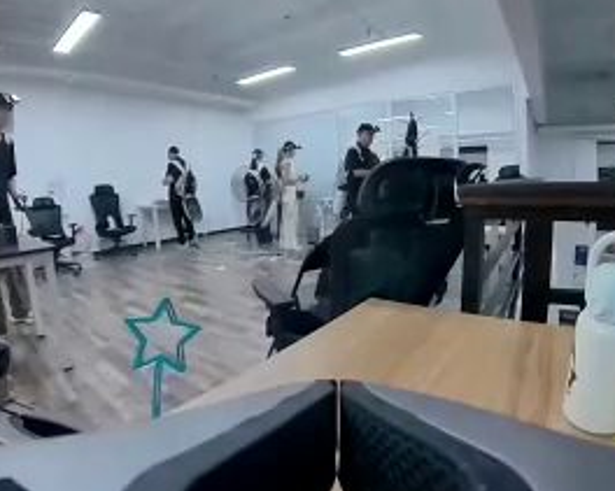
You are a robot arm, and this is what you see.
As far as I can tell, pixel [362, 252] is 0.89 metres from the camera.
The camera sees pixel [147, 143] at a depth of 5.73 metres.
The camera sees pixel [602, 292] at a depth of 0.29 metres.
The distance of pixel [147, 143] from pixel [481, 229] is about 6.17 metres.
